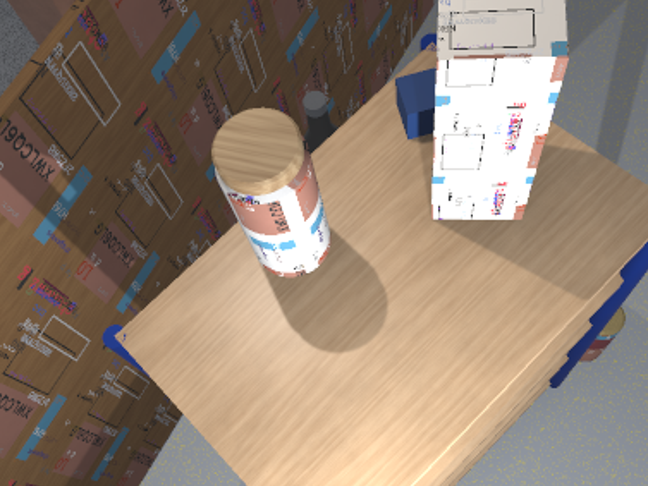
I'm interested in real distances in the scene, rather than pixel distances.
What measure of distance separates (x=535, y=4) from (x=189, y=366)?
0.348m

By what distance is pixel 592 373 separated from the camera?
1.051 meters

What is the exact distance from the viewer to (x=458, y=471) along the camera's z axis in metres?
0.873

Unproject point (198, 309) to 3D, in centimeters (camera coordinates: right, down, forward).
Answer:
(-10.2, 5.4, 57.2)

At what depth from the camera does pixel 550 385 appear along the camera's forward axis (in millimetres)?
1043

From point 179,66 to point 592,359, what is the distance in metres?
0.764

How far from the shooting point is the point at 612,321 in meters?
0.944

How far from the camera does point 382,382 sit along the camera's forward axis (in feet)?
1.739

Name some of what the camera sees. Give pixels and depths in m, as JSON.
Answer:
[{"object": "box", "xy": [495, 81], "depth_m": 0.419}, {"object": "block", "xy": [416, 102], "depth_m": 0.586}, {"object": "jar", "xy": [272, 189], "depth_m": 0.448}]

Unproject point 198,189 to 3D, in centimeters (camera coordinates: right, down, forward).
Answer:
(-23.7, -10.0, 134.7)

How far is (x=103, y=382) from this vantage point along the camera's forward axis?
1317 mm

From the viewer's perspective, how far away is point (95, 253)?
1.130 meters

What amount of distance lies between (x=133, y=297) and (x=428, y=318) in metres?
0.860

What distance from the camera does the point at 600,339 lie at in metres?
0.956

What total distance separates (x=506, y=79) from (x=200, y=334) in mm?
298
